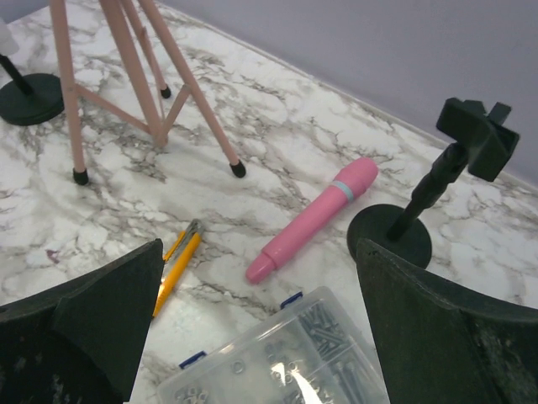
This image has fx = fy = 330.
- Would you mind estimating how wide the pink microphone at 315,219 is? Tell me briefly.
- Looks like 3.2 centimeters.
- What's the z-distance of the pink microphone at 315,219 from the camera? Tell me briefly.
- Somewhere near 41.9 centimeters.
